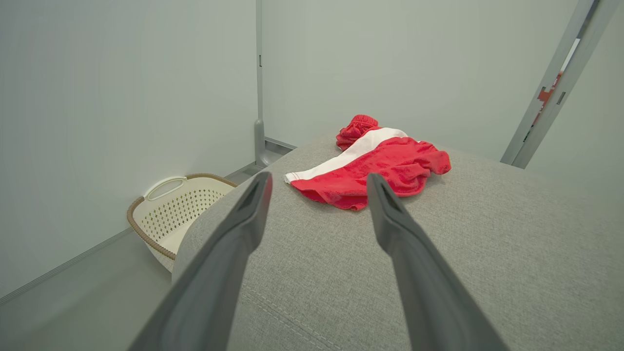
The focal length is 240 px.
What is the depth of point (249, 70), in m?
0.728
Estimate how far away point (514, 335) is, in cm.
18.7
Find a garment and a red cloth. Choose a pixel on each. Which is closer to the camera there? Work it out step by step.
Garment: pixel (384, 152), depth ≈ 33.9 cm
Red cloth: pixel (364, 123), depth ≈ 39.3 cm
Compare the depths: 33.9 < 39.3
Answer: garment
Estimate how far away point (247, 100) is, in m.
0.768
